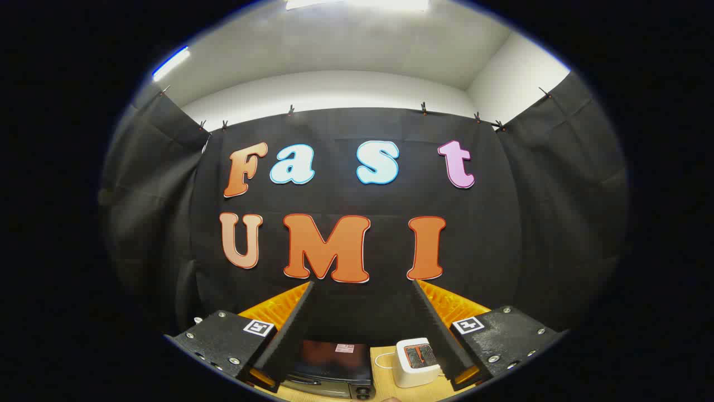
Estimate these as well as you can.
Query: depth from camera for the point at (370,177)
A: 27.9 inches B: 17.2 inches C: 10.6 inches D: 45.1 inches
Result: A
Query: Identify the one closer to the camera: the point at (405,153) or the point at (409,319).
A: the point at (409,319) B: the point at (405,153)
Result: A
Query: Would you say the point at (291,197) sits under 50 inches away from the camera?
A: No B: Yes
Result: B
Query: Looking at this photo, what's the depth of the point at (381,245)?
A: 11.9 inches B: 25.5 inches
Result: B
